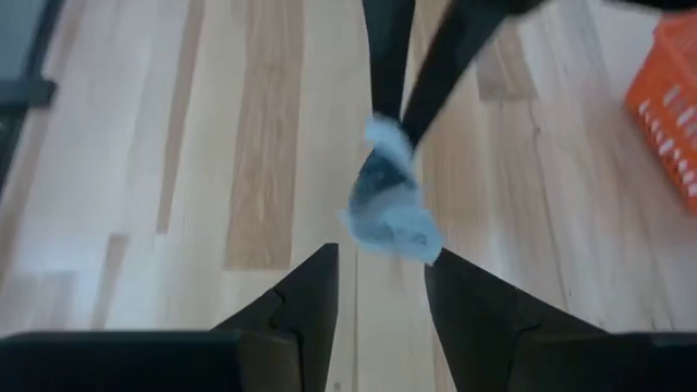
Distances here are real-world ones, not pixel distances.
The Euclidean distance from the point at x=492, y=114 to the point at x=185, y=359 measures 24.9 cm.
Of the point at x=185, y=359 and the point at x=60, y=292, the one farther from the camera is the point at x=60, y=292.
Depth-wise, the point at x=23, y=51 exceeds the point at x=492, y=114 by 6.8 cm.
Along the camera's viewing axis, the point at x=358, y=148 is 24.7 cm out.
The segment joining the point at x=23, y=51 and the point at x=16, y=184 has a length of 12.9 cm.
